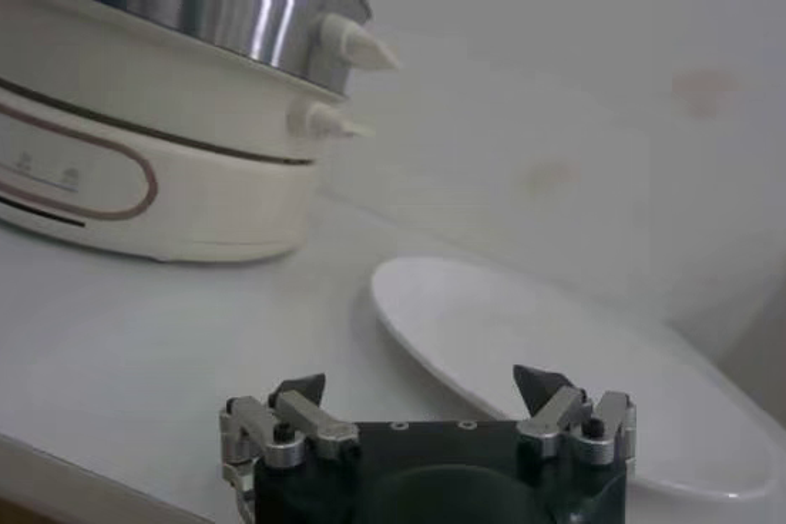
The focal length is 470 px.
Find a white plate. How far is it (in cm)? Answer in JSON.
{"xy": [480, 321], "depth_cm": 42.2}
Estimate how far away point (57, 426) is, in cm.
18.0
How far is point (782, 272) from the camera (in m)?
0.67
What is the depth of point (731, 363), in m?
0.71
